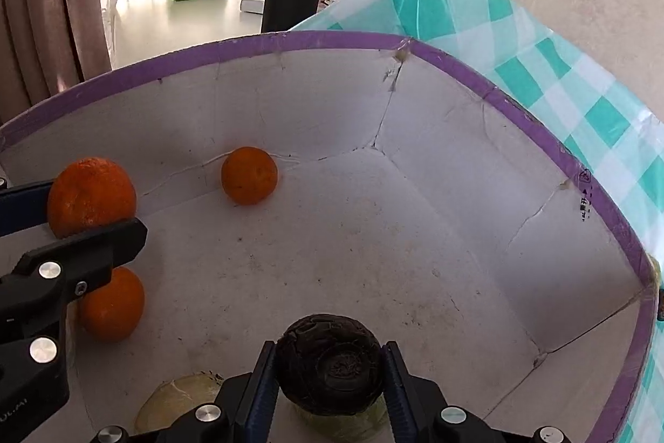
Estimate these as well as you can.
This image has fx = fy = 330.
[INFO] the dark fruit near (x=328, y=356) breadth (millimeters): 35
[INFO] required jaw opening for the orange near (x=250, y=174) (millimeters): 40
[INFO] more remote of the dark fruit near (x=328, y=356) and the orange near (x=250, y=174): orange
